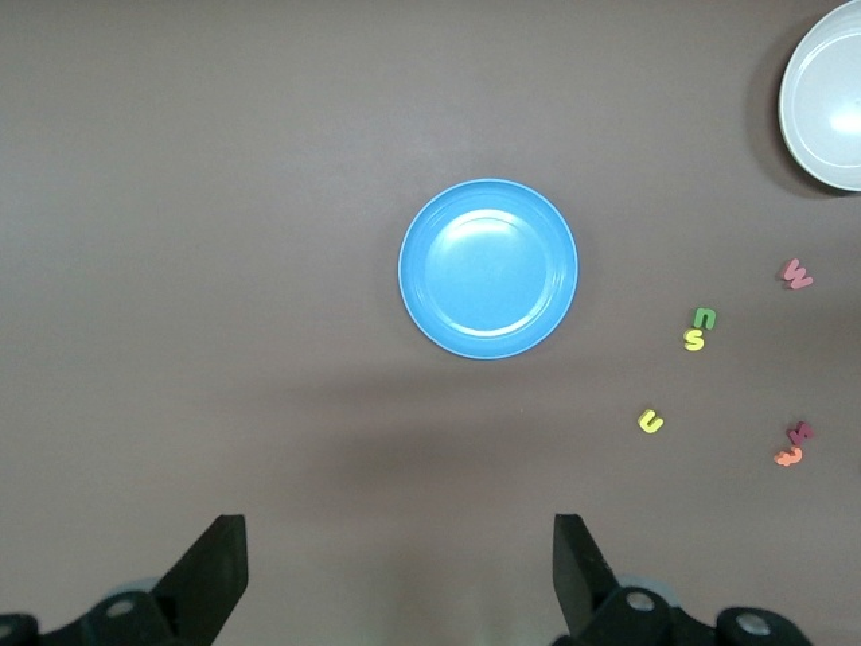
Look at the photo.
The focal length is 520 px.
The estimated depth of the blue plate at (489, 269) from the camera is 0.59 m.
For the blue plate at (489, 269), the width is 0.20 m.
